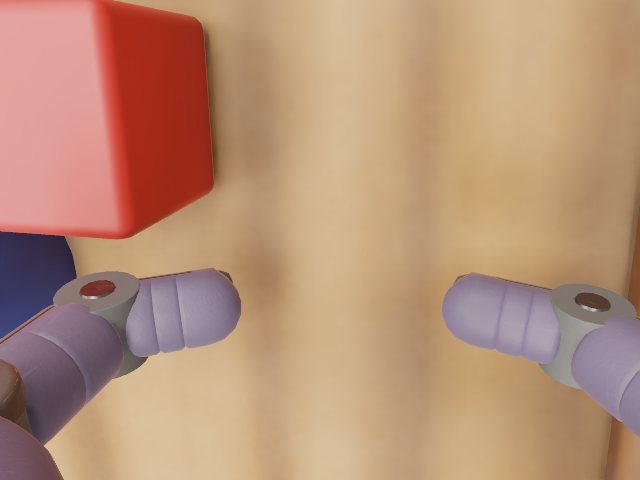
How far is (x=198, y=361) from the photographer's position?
0.180m

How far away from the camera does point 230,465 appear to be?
192mm

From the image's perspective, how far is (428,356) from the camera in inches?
6.34

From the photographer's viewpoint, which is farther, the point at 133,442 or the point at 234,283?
the point at 133,442

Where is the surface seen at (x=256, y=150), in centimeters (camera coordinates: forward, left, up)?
(15.2, 1.9, 2.6)

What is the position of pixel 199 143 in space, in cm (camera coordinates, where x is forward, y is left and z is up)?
(14.3, 3.3, 2.7)

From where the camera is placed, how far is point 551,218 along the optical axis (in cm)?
14.0

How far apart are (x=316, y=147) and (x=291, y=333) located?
0.201 feet

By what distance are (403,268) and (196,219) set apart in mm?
66

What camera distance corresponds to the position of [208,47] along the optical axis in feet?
0.478

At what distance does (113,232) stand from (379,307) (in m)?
0.082

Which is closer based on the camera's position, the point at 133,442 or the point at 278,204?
the point at 278,204

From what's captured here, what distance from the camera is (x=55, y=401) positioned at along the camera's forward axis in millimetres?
89

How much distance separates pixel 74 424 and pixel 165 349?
0.120m

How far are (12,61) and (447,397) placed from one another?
0.146m

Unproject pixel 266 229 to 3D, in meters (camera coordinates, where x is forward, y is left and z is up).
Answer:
(0.159, 0.016, 0.003)

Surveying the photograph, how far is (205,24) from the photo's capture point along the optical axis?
144 mm

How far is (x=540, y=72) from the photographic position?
0.130 meters

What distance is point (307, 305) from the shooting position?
165 mm

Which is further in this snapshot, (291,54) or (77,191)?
(291,54)

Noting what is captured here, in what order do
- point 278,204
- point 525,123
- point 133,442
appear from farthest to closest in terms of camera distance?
1. point 133,442
2. point 278,204
3. point 525,123

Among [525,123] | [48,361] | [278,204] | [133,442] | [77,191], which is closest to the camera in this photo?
[48,361]

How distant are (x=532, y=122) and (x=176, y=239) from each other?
0.111 m
